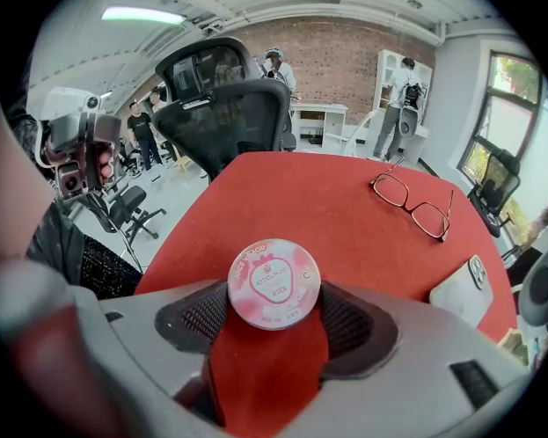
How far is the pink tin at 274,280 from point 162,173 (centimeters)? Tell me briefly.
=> 344.6cm or so.
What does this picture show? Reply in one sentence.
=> A gripper's jaws are around a small round pink and white container on a red table, with glasses and a phone nearby and people in the room behind.
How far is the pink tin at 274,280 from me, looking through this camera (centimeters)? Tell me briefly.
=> Approximately 8.7cm.
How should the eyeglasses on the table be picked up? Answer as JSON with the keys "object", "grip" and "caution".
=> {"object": "eyeglasses", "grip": "hold gently by the frame", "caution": "avoid squeezing or touching the lenses"}
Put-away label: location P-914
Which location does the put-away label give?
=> The label gives location P-914.
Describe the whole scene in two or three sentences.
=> A red tabletop fills the middle of the view, with a round container between the gripper's jaws and a pair of glasses and a phone off to the right. Behind it is a bright room with a brick wall, white shelving, black office chairs and large windows. Several people are standing in the background, and another gripper-like device is visible on the left.
